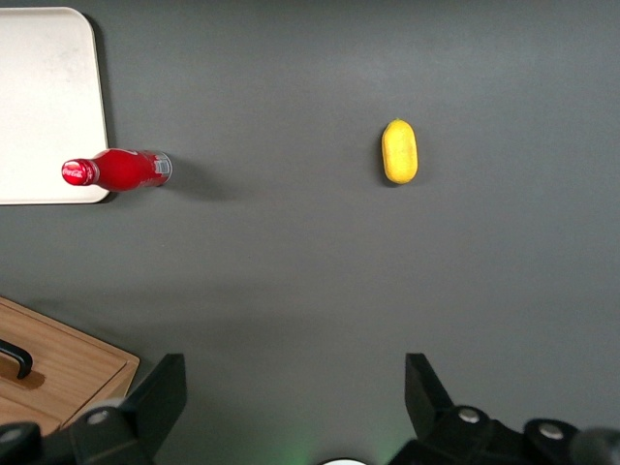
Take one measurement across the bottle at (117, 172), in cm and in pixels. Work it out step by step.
Physical span ≈ 4.9 cm
Edges: (117, 148), (117, 192)
Span in pixels = 192 − 148 = 44 px
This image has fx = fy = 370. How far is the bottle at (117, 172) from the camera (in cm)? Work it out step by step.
Depth = focal length × physical span / span in pixels = 370 × 4.9 / 44 = 41.2 cm
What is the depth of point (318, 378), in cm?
61.0
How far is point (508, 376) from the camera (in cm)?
60.8
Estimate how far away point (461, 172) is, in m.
0.548
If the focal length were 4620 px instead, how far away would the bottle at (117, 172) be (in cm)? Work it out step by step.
Depth = focal length × physical span / span in pixels = 4620 × 4.9 / 44 = 514.5 cm
